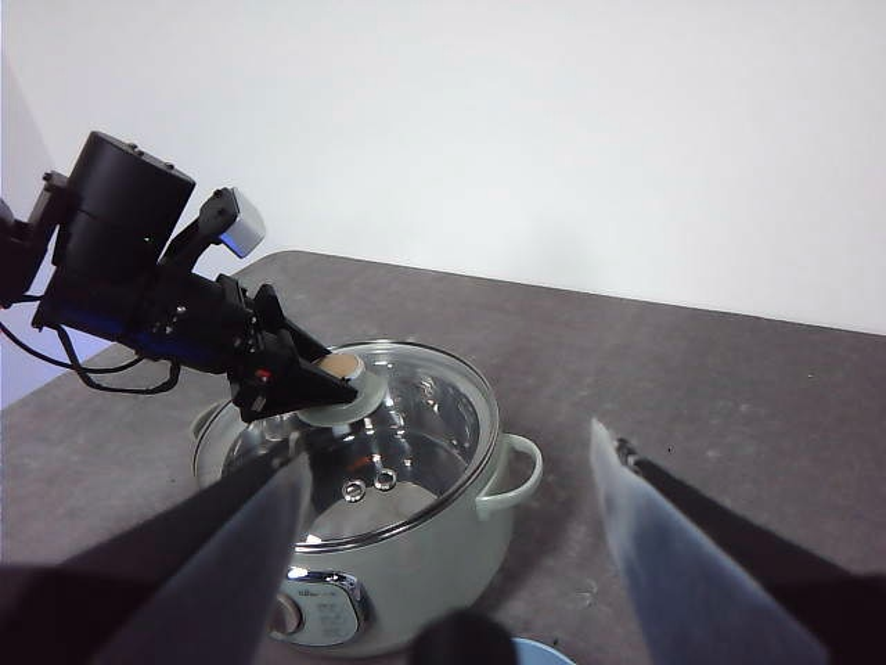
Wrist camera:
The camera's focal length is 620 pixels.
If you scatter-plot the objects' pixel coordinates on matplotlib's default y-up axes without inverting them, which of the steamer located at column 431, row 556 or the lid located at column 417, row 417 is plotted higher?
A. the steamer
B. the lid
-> A.
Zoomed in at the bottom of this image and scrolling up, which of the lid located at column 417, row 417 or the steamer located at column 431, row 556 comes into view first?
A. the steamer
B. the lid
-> A.
